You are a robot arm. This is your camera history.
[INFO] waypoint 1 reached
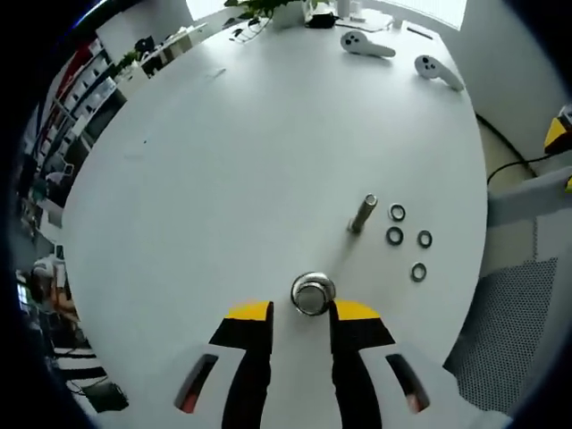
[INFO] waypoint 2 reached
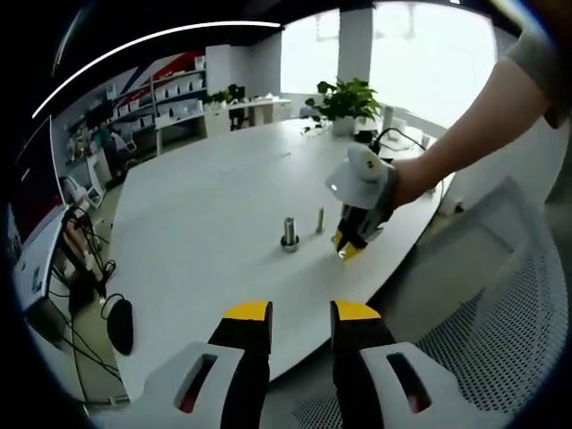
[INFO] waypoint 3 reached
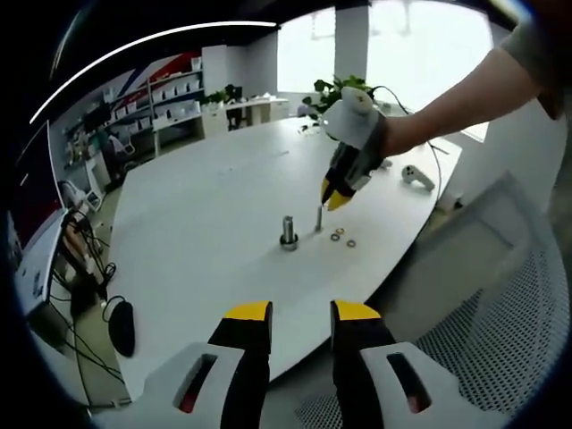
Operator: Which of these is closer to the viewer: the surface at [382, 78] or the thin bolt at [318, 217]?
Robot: The thin bolt at [318, 217].
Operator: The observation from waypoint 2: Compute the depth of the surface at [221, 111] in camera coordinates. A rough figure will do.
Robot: 242 centimeters.
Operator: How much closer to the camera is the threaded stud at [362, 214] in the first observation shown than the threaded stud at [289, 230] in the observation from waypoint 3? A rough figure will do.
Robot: 20 centimeters.
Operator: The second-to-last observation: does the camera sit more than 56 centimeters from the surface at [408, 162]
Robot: No.
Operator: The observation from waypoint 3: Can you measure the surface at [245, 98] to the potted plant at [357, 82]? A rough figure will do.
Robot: 321 centimeters.
